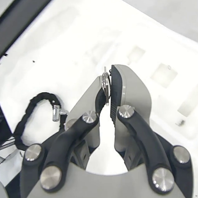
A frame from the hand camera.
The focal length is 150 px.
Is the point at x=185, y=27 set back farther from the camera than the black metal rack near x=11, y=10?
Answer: no
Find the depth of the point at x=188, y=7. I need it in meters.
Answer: Approximately 0.897 meters.
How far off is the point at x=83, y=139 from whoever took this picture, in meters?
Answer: The point at x=83, y=139 sits about 0.084 meters away.
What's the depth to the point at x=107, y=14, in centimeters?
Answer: Looks like 46.0 centimeters.
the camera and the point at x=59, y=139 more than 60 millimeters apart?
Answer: yes
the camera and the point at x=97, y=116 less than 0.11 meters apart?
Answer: yes
